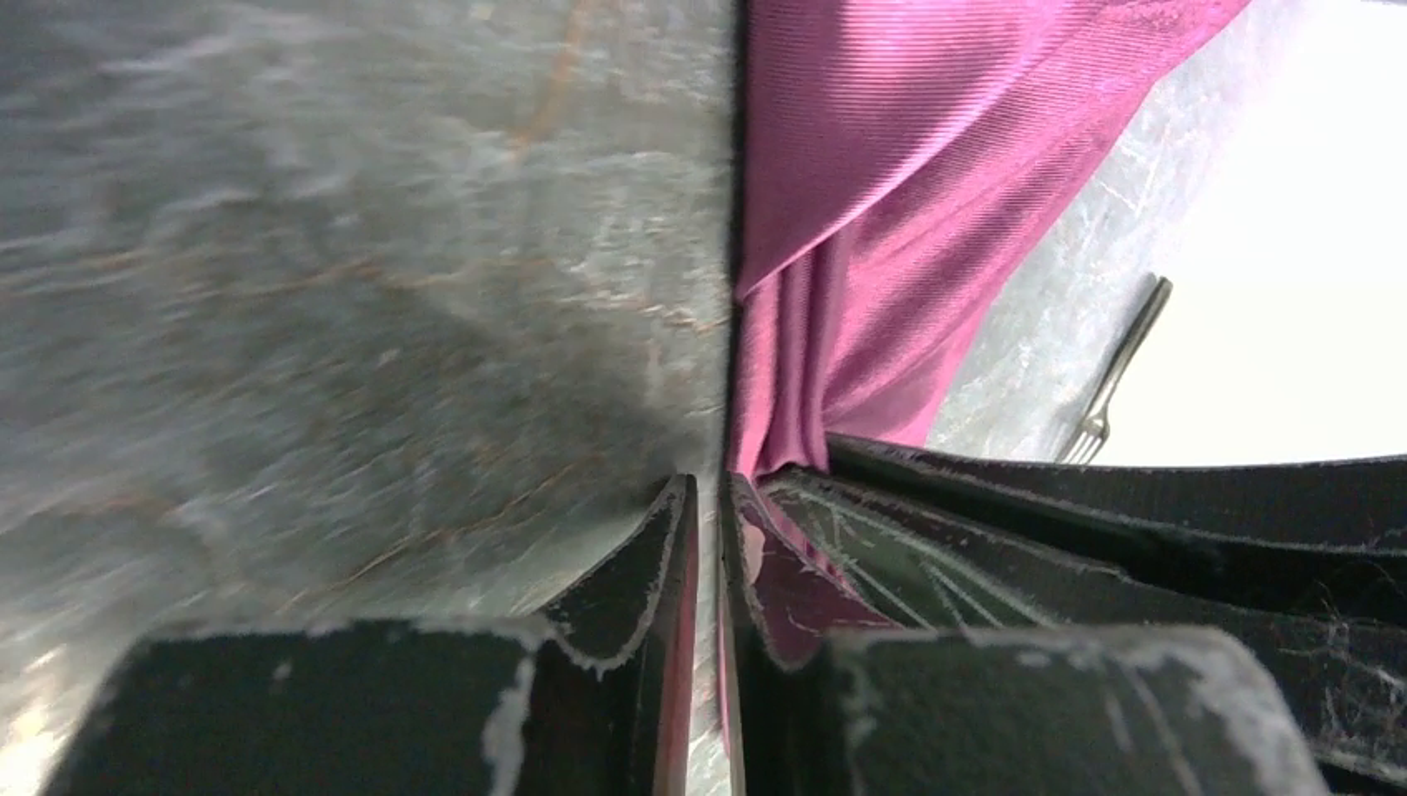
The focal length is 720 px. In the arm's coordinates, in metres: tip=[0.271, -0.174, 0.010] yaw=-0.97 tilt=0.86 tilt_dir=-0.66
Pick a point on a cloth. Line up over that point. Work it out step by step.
Cloth: pixel (939, 108)
Where the gripper would land: (689, 480)
Error right in the picture ≈ 0.048 m
Error up in the picture ≈ 0.069 m
Picture right, in the arm's axes = (cos(yaw), sin(yaw)) = (cos(-0.97), sin(-0.97)) = (0.565, -0.825)
Picture up, in the arm's axes = (-sin(yaw), cos(yaw)) = (0.825, 0.565)
Move = error right · picture right + error up · picture up = 0.048 · (0.565, -0.825) + 0.069 · (0.825, 0.565) = (0.084, -0.001) m
Target = tip + move = (0.271, -0.174) + (0.084, -0.001) = (0.355, -0.175) m
Distance to move = √(0.084² + (-0.001)²) = 0.084 m
Lined up before moving (within 0.02 m)? 0.084 ≥ 0.02, so no
